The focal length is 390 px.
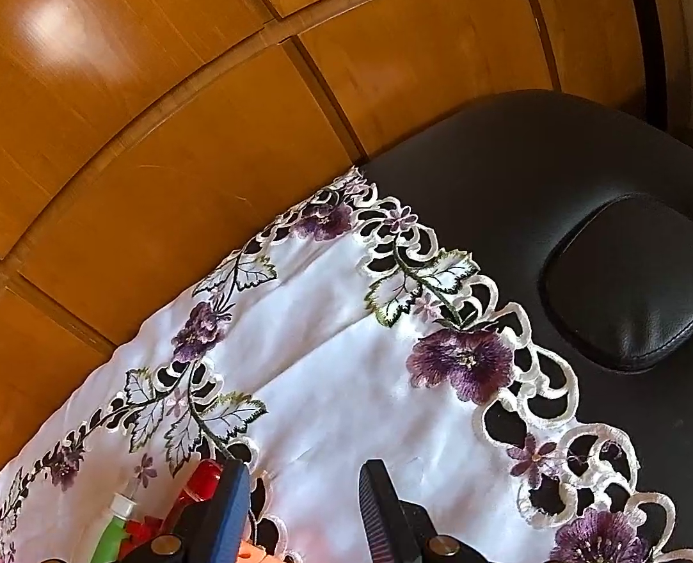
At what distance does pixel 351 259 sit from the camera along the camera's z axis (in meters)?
0.304

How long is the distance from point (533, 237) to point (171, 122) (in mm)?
334

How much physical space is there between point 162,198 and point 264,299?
0.579 feet

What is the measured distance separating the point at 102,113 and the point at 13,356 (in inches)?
12.33

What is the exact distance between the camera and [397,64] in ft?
1.341

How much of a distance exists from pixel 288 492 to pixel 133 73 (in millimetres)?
380

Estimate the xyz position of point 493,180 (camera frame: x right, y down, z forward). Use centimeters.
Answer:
(12.1, -8.7, 30.4)

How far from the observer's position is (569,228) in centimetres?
24.7

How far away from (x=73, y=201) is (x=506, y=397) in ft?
1.344

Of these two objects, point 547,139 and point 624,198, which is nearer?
point 624,198

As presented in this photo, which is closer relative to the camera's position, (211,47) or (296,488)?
(296,488)

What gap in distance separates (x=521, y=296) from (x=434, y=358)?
68mm

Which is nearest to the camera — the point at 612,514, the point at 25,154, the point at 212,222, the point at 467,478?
the point at 612,514

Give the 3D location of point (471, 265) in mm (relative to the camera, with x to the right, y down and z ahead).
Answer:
(83, -13, 253)

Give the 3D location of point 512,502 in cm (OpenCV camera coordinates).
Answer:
(8.1, 9.7, 15.1)

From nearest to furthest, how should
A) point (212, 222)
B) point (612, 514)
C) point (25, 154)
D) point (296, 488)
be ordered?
point (612, 514)
point (296, 488)
point (25, 154)
point (212, 222)

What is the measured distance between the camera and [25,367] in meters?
0.368

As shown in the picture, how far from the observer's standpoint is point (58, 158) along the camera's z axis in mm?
299

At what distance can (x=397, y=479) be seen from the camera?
18.2 cm

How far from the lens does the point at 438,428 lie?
0.193 m

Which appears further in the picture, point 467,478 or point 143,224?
point 143,224

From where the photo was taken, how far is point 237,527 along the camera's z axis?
3.17 inches

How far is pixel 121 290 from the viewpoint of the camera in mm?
399
